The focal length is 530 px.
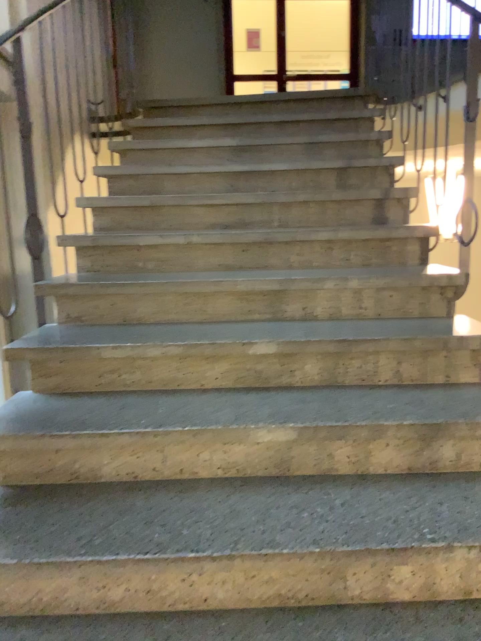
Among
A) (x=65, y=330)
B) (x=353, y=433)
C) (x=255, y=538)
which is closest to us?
(x=255, y=538)

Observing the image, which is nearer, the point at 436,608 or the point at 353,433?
the point at 436,608

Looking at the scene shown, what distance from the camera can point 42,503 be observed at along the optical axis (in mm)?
1379

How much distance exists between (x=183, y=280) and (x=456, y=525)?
125 cm

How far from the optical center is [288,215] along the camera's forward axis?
2488 millimetres

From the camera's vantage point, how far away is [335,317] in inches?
78.7

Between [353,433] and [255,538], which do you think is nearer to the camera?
[255,538]

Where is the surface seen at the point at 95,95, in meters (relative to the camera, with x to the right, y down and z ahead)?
(-0.77, -1.16, 2.81)

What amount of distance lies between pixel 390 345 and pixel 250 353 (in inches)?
18.2

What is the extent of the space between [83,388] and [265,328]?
2.14ft

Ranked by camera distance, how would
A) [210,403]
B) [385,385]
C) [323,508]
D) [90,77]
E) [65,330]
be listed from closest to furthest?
[323,508], [210,403], [385,385], [65,330], [90,77]

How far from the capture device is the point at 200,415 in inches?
59.4

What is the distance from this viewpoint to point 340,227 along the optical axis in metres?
2.43

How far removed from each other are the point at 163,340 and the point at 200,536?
0.72 meters

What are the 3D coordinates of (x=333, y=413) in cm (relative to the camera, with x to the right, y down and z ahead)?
(27, 28, 151)

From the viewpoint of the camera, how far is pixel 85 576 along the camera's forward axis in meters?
1.22

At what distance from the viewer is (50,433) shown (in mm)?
1445

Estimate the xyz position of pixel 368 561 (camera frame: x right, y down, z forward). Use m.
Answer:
(0.29, 0.56, 1.20)

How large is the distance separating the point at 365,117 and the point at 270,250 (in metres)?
1.48

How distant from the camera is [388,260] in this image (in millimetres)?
2256

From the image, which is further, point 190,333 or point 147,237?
point 147,237

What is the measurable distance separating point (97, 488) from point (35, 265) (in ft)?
5.53

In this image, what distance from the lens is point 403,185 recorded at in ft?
8.52
